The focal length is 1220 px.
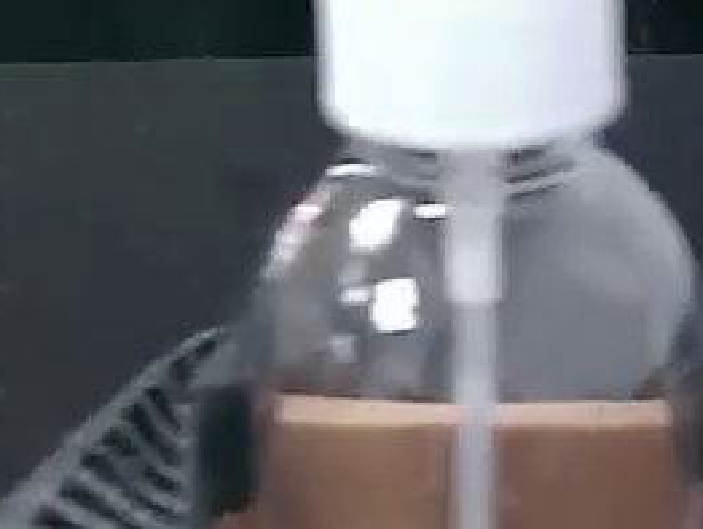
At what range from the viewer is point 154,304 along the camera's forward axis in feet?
0.773

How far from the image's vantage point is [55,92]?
301 millimetres

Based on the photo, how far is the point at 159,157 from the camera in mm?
274

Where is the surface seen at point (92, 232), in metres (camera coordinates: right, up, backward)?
(-0.053, 0.007, -0.256)

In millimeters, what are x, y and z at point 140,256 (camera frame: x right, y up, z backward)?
(-42, 2, -248)

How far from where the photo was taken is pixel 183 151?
10.79 inches

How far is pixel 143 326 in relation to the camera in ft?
0.760

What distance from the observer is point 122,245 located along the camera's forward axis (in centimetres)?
25.1

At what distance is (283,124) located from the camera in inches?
11.01

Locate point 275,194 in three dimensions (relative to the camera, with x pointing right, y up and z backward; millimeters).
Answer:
(-16, 15, -261)

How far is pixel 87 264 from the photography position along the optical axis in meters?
0.248

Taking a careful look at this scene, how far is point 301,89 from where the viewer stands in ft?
0.951
